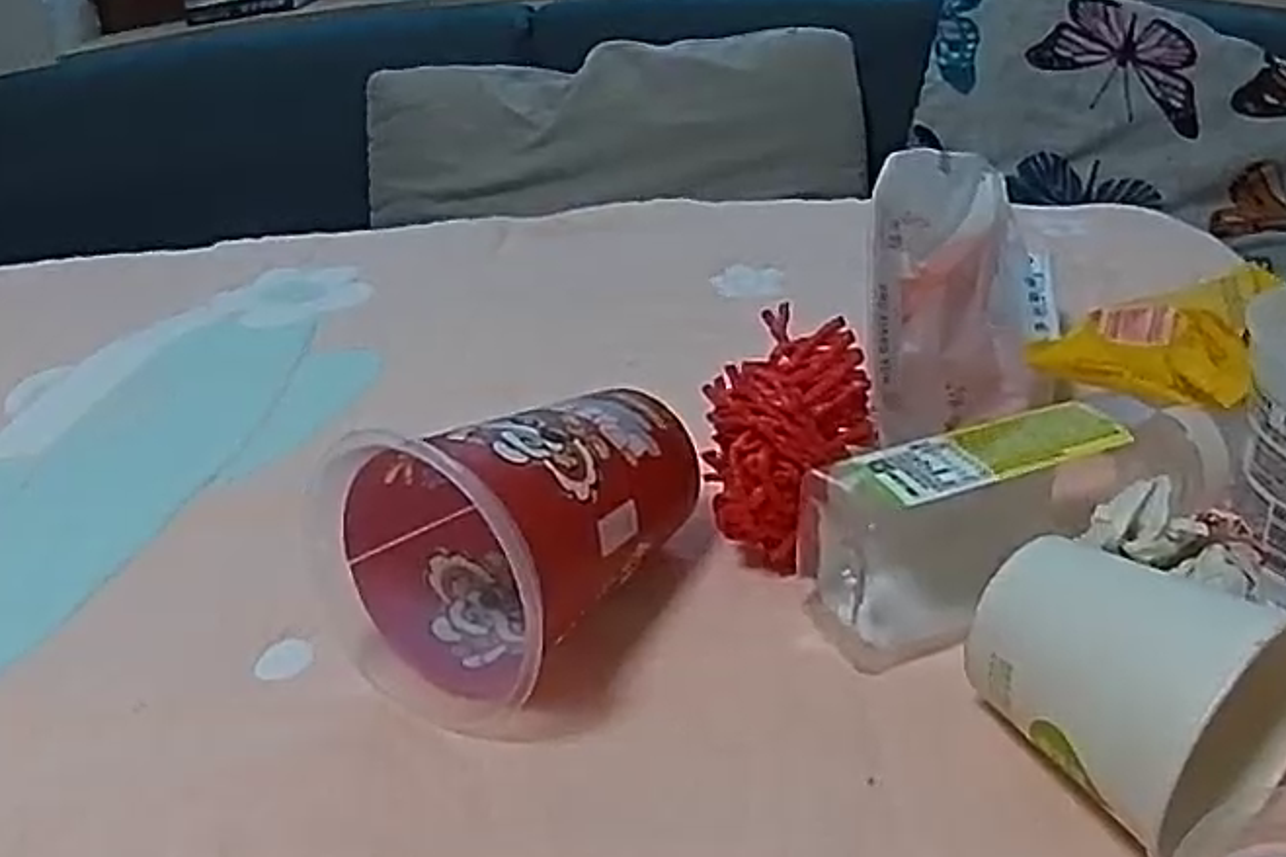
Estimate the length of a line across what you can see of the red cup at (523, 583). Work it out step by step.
Real size ≈ 7.6 cm
Endpoints: (494, 419), (540, 678)
Size in pixels = √((540 - 494)² + (678 - 419)²) = 263 px
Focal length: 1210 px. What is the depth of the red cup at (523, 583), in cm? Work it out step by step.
Depth = focal length × real size / size in pixels = 1210 × 7.6 / 263 = 35.0 cm
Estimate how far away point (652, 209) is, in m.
0.737
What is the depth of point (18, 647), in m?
0.413
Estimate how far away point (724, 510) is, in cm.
38.5
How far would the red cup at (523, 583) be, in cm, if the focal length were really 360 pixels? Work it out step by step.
Depth = focal length × real size / size in pixels = 360 × 7.6 / 263 = 10.4 cm
